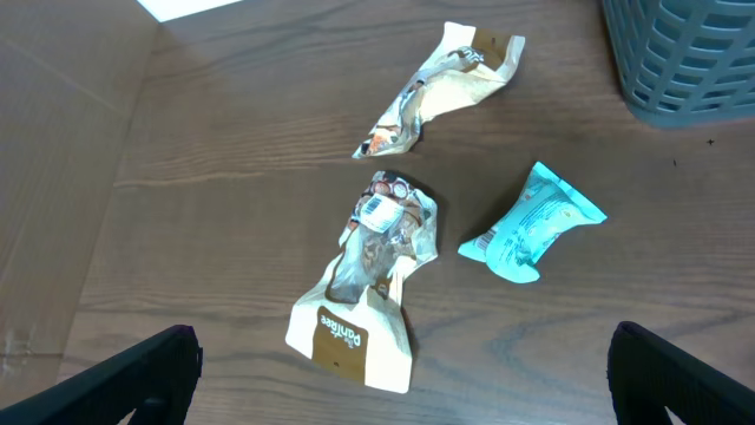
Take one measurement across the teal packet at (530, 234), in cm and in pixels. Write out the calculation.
Actual size ≈ 11.6 cm
Edge pixels: (495, 273), (573, 188)
Size in the image = √((573 - 495)² + (273 - 188)²) = 115 px
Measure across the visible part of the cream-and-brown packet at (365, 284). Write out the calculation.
Actual size ≈ 21.9 cm
Edge pixels: (343, 376), (394, 173)
Size in the image = √((394 - 343)² + (376 - 173)²) = 209 px
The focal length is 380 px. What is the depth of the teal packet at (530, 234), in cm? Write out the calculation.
Distance = focal length × actual size / size in the image = 380 × 11.6 / 115 = 38.3 cm
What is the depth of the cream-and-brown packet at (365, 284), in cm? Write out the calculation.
Distance = focal length × actual size / size in the image = 380 × 21.9 / 209 = 39.8 cm
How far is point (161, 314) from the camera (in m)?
0.504
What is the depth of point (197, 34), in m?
0.678
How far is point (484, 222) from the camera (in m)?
0.413
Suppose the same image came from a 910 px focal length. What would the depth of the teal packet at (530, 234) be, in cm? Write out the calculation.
Distance = focal length × actual size / size in the image = 910 × 11.6 / 115 = 91.8 cm
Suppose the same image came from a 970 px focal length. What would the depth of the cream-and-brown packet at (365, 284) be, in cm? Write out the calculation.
Distance = focal length × actual size / size in the image = 970 × 21.9 / 209 = 101.6 cm
